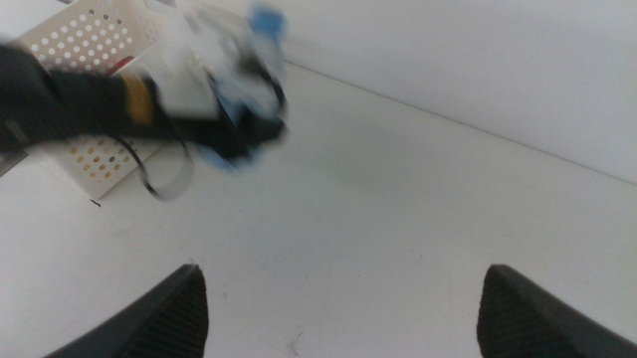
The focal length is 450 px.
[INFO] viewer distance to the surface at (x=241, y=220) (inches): 21.6
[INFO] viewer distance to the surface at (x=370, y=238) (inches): 20.6
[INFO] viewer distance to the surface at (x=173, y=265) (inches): 20.4
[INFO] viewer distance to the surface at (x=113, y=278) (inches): 20.3
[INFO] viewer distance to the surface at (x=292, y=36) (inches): 28.4
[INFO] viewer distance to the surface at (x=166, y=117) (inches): 14.2
